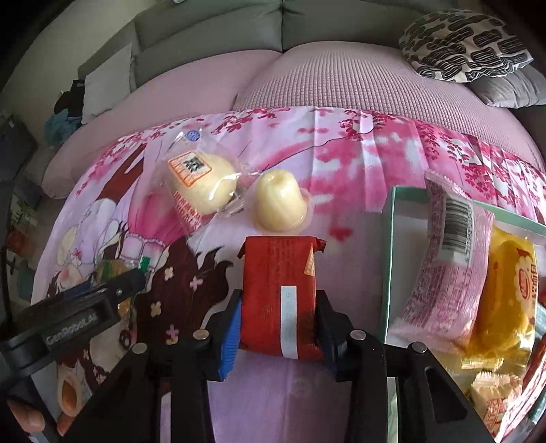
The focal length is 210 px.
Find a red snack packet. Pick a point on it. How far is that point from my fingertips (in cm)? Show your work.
Where the fingertips would meet: at (278, 298), depth ~ 12.9 cm
Red snack packet: at (279, 289), depth ~ 10.8 cm
Forward = object depth - fingertip depth = 10.8 - 12.9 = -2.1 cm
Right of the fingertips ~ 0.0 cm
Down from the fingertips ~ -1.1 cm
Total distance = sqrt(forward**2 + right**2 + down**2) = sqrt((-2.1)**2 + 0.0**2 + (-1.1)**2) = 2.4 cm
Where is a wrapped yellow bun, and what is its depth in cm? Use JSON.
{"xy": [201, 185], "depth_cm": 13.9}
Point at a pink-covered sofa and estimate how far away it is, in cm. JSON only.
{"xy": [324, 78], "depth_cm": 26.3}
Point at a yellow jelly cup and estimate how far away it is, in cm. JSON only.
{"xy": [278, 200], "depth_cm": 12.8}
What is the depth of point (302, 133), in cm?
19.8
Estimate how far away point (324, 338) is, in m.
0.08
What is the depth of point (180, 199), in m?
0.14
